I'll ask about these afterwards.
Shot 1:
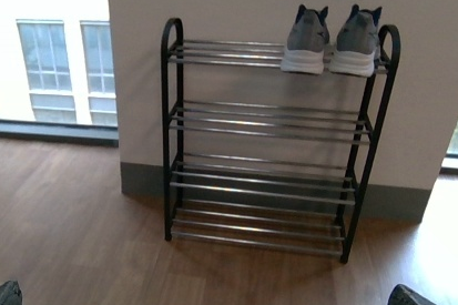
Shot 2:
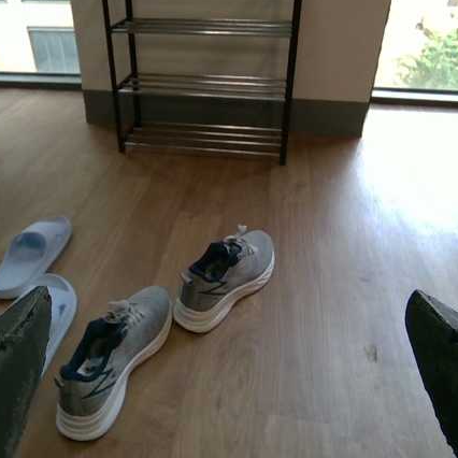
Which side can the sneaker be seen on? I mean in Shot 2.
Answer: left
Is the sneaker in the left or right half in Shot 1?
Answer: right
